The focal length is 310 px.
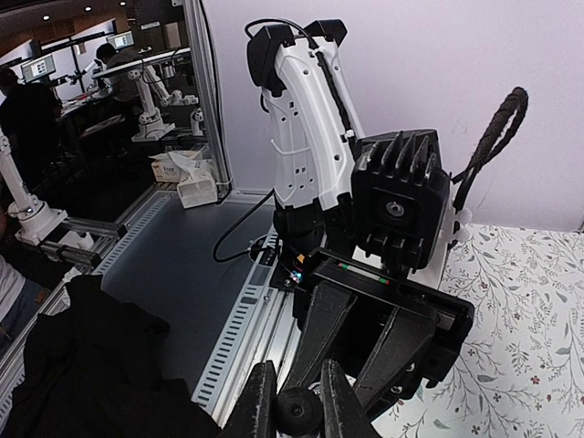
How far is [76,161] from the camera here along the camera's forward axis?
2698 mm

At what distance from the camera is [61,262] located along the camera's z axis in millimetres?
659

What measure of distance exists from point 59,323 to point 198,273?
307 millimetres

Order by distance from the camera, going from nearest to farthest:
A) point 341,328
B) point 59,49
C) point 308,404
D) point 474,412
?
point 308,404 < point 341,328 < point 474,412 < point 59,49

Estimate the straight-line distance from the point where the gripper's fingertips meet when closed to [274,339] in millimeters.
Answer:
398

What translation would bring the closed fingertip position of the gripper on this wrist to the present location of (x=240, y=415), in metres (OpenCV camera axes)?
(-0.014, -0.004, -0.029)

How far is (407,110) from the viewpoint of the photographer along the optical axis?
60.6cm

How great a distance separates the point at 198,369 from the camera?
1.397 ft

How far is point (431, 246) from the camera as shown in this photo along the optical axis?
111 mm

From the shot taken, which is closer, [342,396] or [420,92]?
[342,396]

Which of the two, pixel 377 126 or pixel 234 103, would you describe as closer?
pixel 377 126

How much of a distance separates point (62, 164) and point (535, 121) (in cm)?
361.1

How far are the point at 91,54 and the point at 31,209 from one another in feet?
11.53

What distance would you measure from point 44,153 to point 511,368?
3.37 meters

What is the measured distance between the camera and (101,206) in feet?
7.87

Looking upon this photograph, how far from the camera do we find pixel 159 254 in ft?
2.13

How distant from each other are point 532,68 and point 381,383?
691 millimetres

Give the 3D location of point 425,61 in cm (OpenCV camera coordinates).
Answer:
(26.6, -31.3, 53.3)

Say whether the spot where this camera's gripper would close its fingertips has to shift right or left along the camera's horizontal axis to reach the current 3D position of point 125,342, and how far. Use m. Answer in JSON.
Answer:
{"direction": "left", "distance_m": 0.241}

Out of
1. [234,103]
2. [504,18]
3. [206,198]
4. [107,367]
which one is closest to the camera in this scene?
[107,367]

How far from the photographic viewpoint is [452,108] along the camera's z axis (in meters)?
0.57

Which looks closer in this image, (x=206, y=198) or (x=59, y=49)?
(x=206, y=198)

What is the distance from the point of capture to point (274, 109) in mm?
393

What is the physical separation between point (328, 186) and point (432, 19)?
0.47 m

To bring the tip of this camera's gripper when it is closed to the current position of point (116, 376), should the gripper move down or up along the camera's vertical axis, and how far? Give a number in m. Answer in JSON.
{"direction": "down", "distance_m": 0.171}

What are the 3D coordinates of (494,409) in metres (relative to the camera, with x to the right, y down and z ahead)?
(0.285, 0.272, 0.318)

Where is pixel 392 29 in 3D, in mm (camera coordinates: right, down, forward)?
(196, -369, 514)
